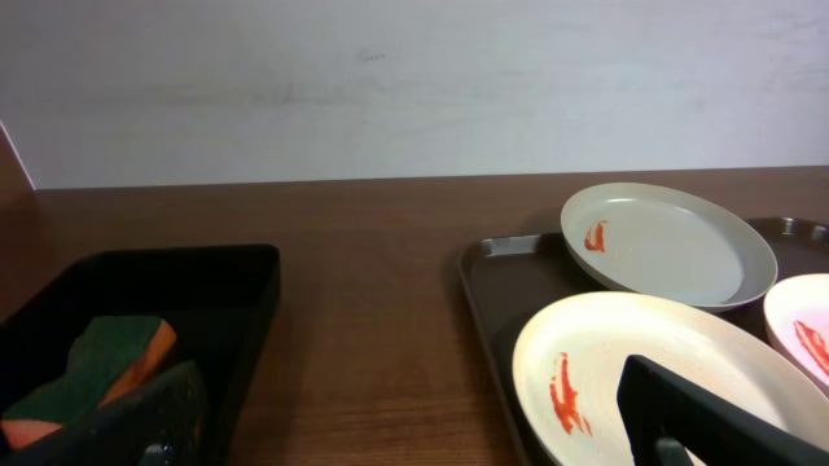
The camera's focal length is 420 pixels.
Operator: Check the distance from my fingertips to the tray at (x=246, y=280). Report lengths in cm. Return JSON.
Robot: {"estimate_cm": 33.1}
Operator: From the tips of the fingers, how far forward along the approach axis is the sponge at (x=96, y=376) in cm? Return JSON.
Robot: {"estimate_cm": 13.4}
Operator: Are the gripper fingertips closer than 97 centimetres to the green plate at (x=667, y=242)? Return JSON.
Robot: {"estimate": true}
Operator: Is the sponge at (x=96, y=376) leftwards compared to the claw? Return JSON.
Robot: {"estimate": true}
